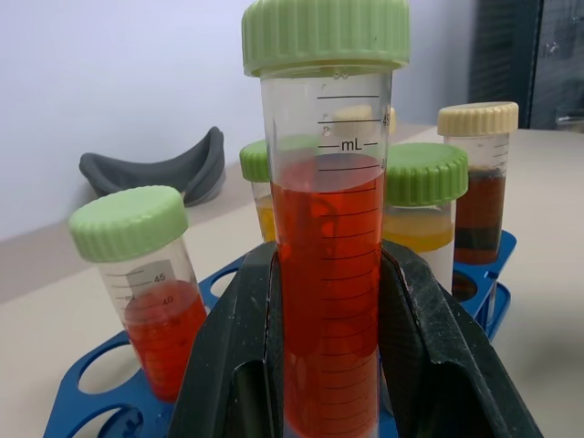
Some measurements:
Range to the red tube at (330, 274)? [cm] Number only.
7.7
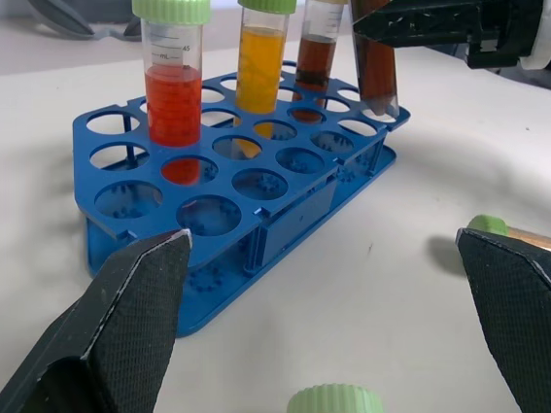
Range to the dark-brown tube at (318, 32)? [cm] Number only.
27.6
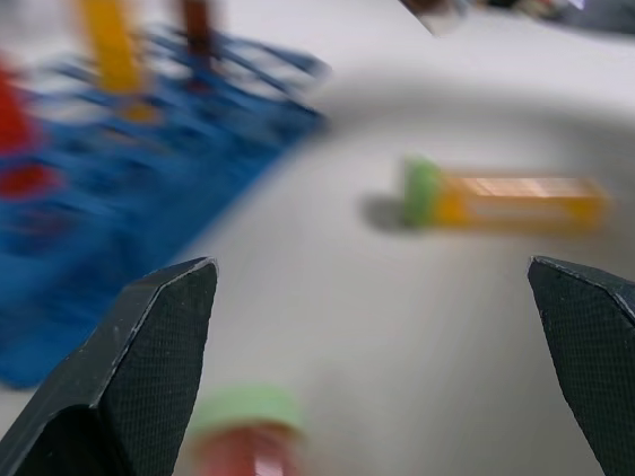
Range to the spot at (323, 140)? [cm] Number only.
29.6
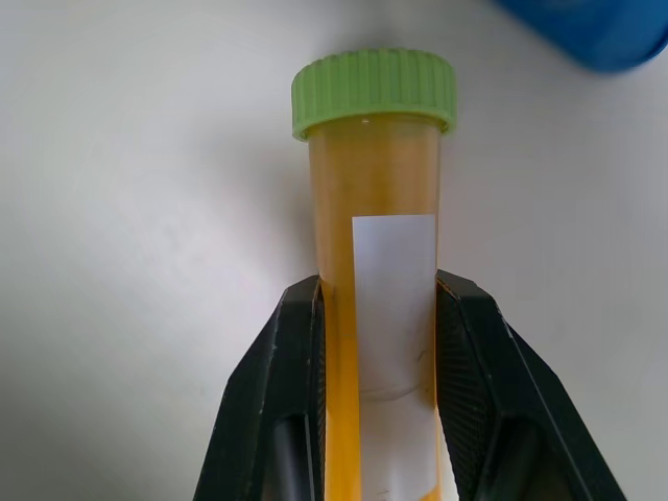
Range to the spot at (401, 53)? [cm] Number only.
7.5
